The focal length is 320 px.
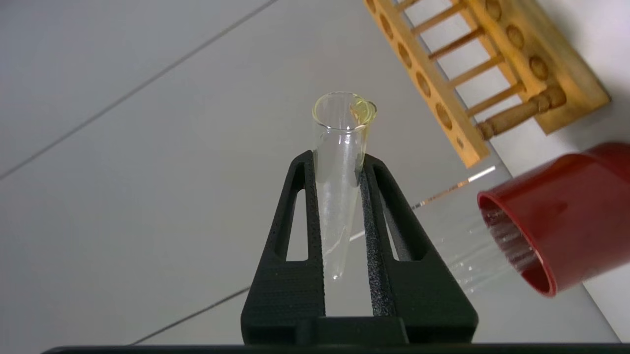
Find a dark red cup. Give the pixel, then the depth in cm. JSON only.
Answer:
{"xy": [566, 212], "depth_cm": 19.2}

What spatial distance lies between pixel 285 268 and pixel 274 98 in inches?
17.69

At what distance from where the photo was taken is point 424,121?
0.438m

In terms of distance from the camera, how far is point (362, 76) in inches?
18.49

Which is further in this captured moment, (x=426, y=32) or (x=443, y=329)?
(x=426, y=32)

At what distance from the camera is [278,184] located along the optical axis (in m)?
0.485

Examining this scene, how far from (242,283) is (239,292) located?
0.015 metres

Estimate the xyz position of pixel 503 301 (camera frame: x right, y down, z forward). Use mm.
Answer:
(237, 157, 389)

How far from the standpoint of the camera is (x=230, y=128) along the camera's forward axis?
0.518 m

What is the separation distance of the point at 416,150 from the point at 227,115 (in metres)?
0.302

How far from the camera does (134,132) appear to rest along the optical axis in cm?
56.3

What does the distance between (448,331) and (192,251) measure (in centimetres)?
50.7

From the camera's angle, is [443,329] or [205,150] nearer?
[443,329]

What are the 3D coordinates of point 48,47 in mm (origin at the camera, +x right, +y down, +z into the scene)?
(-524, -253, 626)

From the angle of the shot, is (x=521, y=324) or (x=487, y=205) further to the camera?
(x=521, y=324)

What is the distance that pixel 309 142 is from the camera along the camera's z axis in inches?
18.87

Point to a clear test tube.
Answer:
(339, 147)

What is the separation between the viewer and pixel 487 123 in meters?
0.225

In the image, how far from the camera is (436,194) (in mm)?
423
